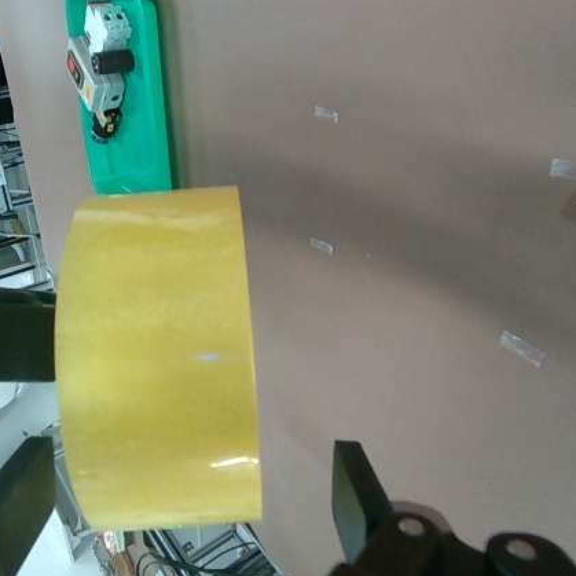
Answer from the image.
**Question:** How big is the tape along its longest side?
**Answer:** Approximately 4.3 inches

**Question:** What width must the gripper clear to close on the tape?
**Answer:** Approximately 2.3 inches

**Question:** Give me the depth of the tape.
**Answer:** Approximately 6.0 inches

